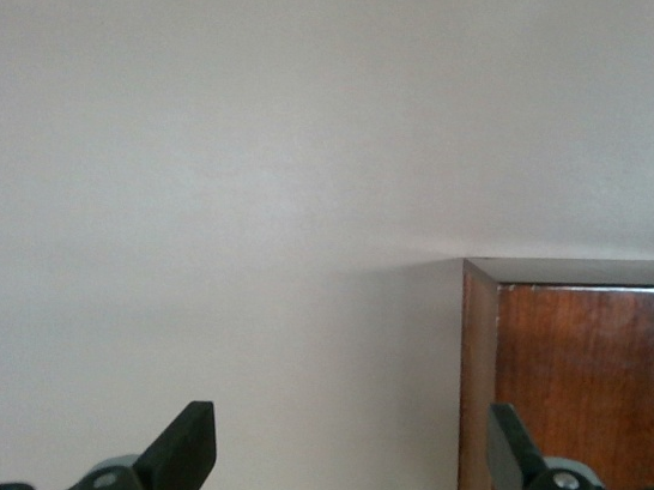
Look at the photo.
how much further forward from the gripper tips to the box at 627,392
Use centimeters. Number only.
16.4

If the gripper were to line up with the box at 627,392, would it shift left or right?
right

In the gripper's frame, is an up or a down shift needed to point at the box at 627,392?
down

